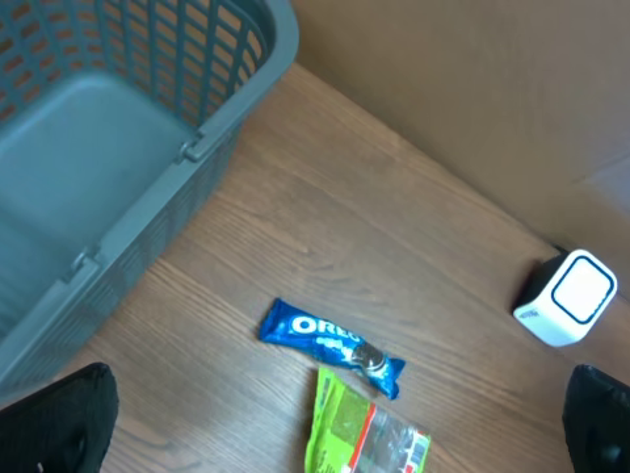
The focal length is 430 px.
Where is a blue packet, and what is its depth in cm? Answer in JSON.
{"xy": [294, 329], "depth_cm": 51.6}
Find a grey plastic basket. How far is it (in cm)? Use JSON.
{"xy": [87, 99], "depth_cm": 54.7}
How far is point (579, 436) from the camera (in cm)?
8.2
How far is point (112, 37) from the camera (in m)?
0.485
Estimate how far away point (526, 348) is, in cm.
64.3
